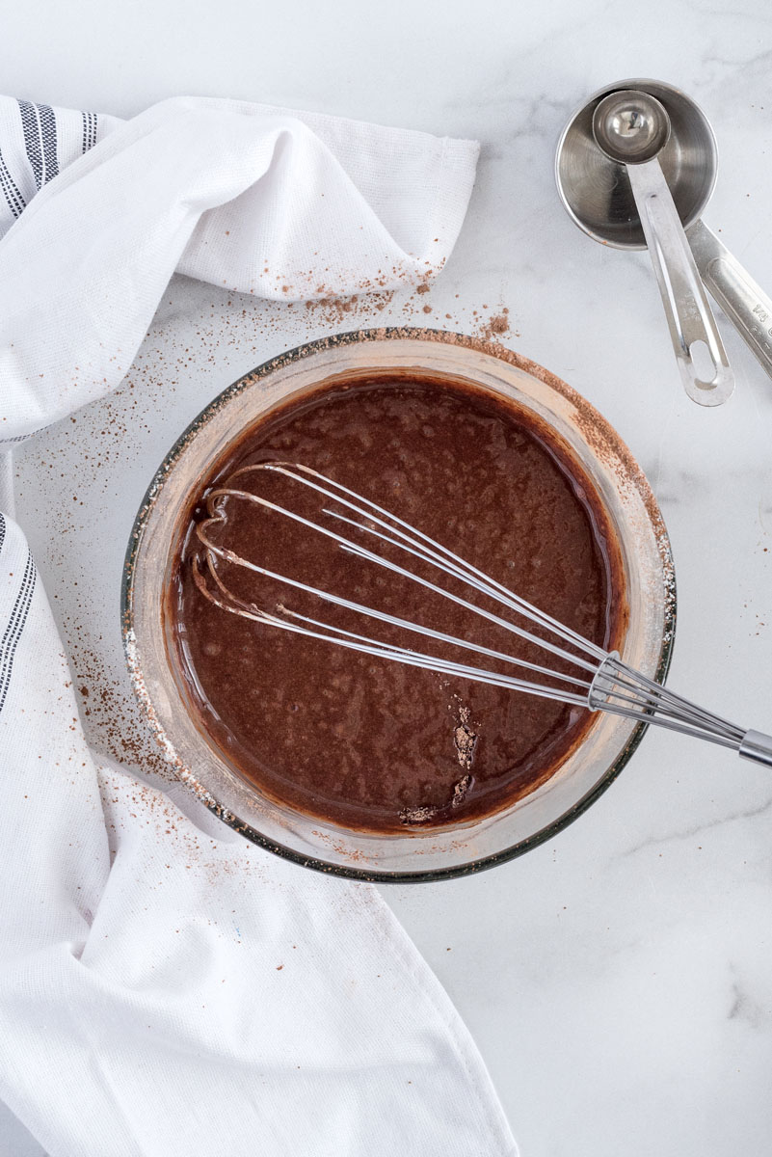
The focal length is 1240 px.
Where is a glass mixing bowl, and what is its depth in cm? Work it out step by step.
Location: (412, 844)
Opposite edges: (279, 852), (515, 358)
Size in pixels = √((515 − 279)² + (852 − 358)²) = 547 px
True size ≈ 20.2 cm
Depth = focal length × true size ÷ size in pixels = 1240 × 20.2 ÷ 547 = 45.8 cm
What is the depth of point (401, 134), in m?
0.482
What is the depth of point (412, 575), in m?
0.440
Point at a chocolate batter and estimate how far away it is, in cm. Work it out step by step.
Location: (371, 700)
Opposite edges: (306, 811), (489, 394)
Size in pixels = √((489 − 306)² + (811 − 394)²) = 455 px
True size ≈ 16.9 cm
Depth = focal length × true size ÷ size in pixels = 1240 × 16.9 ÷ 455 = 46.1 cm
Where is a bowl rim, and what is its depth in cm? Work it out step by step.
Location: (157, 488)
Opposite edges: (319, 340), (458, 877)
Size in pixels = √((458 − 319)² + (877 − 340)²) = 555 px
True size ≈ 19.9 cm
Depth = focal length × true size ÷ size in pixels = 1240 × 19.9 ÷ 555 = 44.5 cm
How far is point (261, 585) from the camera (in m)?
0.457
